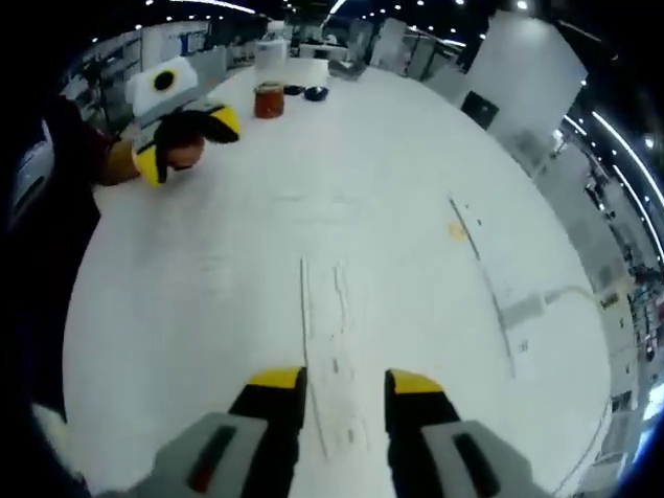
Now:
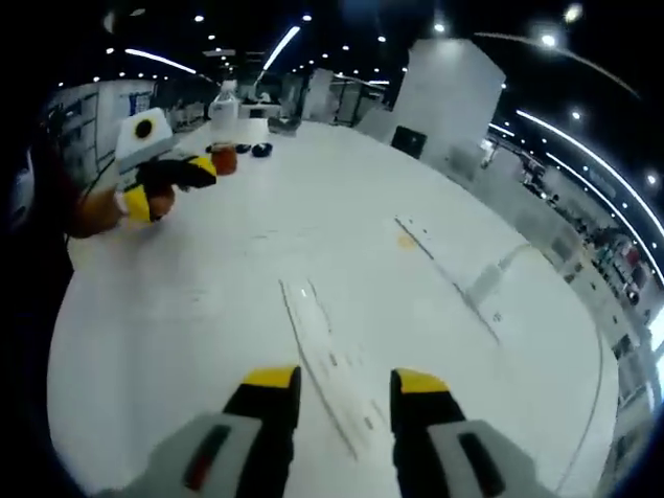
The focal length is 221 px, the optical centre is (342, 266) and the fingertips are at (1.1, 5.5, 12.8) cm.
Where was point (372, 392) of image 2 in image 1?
[369, 398]
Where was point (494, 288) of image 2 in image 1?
[532, 318]
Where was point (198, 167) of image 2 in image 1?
[219, 122]
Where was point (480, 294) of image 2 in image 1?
[515, 318]
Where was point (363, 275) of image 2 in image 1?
[400, 265]
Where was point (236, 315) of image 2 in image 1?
[251, 292]
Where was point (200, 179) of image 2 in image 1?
[222, 134]
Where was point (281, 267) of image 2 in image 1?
[310, 239]
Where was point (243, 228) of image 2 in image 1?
[277, 184]
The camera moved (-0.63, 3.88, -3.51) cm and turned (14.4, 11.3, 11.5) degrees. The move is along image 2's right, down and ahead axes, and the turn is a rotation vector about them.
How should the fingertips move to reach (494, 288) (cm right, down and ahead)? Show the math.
Same point in image 1: (532, 318)
Lens distortion: large, but it mostly cancels out here
Corrected for the turn = (532, 318) rotated by (-14.4, -11.3, -11.5) degrees = (487, 336)
Parallax in y = 336 − 288 = 48 px
Pixels from centre = 336 − 266 = 70 px
Depth = (focal length × move down − pixels from centre × move ahead) ÷ parallax = (221 × 3.88 − 70 × (-3.51)) ÷ 48 = (857.48 − (-245.7)) ÷ 48 = 1103.18 ÷ 48 = 23.0 cm
Right of the camera ≈ 19.2 cm
Down from the camera ≈ 2.8 cm
Offset = (right, down, depth) − fingertips = (19.2, 2.8, 23.0) − (1.1, 5.5, 12.8) = (18.1, -2.7, 10.2) cm
Would the fingertips close on that exact spot? no
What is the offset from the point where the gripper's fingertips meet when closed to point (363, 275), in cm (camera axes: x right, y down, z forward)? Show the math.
Same point in image 1: (400, 265)
Lens distortion: small
Corrected for the turn = (400, 265) rotated by (-14.4, -11.3, -11.5) degrees = (360, 313)
Parallax in y = 313 − 275 = 38 px
Pixels from centre = 313 − 266 = 47 px
Depth = (focal length × move down − pixels from centre × move ahead) ÷ parallax = (221 × 3.88 − 47 × (-3.51)) ÷ 38 = (857.48 − (-164.97)) ÷ 38 = 1022.45 ÷ 38 = 26.9 cm
Right of the camera = (x − centre x) × depth ÷ focal length = (363 − 342) × 26.9 ÷ 221 = 2.6 cm
Down from the camera = (y − centre y) × depth ÷ focal length = (275 − 266) × 26.9 ÷ 221 = 1.1 cm
Offset = (right, down, depth) − fingertips = (2.6, 1.1, 26.9) − (1.1, 5.5, 12.8) = (1.5, -4.4, 14.1) cm
Would the fingertips close on that exact spot? no
